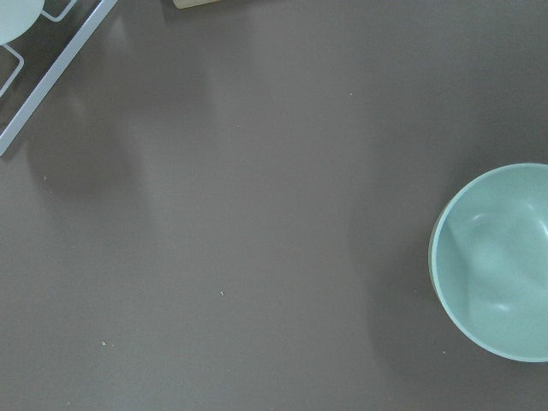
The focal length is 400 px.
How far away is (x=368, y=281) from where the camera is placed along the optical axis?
0.33 metres

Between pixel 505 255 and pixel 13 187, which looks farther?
pixel 13 187

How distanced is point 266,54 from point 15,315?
1.031 feet

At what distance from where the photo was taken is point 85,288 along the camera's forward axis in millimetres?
342

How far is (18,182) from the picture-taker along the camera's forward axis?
351mm

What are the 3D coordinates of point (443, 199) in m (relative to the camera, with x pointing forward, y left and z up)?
(0.332, -0.141, 0.007)

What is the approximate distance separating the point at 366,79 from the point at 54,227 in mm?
299

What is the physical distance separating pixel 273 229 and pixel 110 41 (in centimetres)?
22.1

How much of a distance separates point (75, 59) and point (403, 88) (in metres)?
0.29

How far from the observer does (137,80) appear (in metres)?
0.35

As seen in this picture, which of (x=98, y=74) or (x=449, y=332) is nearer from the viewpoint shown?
(x=449, y=332)

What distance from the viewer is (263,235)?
1.107ft

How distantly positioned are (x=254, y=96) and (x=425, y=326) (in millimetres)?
240

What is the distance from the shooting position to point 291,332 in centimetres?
33.2

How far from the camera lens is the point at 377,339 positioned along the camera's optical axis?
32.8 centimetres

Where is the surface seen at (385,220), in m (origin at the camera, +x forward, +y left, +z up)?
(0.333, -0.093, -0.011)

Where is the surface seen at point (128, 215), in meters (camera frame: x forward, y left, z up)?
(0.344, 0.126, -0.006)

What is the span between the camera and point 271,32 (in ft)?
1.14

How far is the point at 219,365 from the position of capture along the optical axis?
0.33 metres

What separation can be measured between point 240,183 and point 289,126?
0.213 ft
